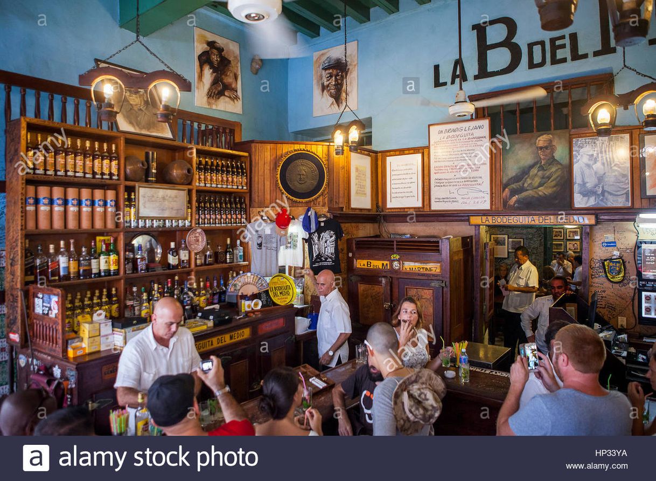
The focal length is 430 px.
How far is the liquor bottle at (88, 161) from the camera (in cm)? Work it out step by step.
Opposite edges: (88, 140), (88, 177)
Actual size ≈ 37.7 cm
Apparent size = 177 - 140 = 37 px
Depth = focal length × actual size / apparent size = 430 × 37.7 / 37 = 438.1 cm
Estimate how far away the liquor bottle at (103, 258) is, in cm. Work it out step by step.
Opposite edges: (103, 240), (104, 276)
Actual size ≈ 37.8 cm
Apparent size = √((104 - 103)² + (276 - 240)²) = 36 px
Depth = focal length × actual size / apparent size = 430 × 37.8 / 36 = 451.5 cm
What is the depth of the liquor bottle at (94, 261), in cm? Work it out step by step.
Opposite edges: (94, 240), (95, 278)
Actual size ≈ 38.3 cm
Apparent size = √((95 - 94)² + (278 - 240)²) = 38 px
Depth = focal length × actual size / apparent size = 430 × 38.3 / 38 = 433.4 cm
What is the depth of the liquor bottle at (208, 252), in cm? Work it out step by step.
Opposite edges: (208, 240), (208, 265)
Actual size ≈ 32.0 cm
Apparent size = 265 - 240 = 25 px
Depth = focal length × actual size / apparent size = 430 × 32.0 / 25 = 550.4 cm
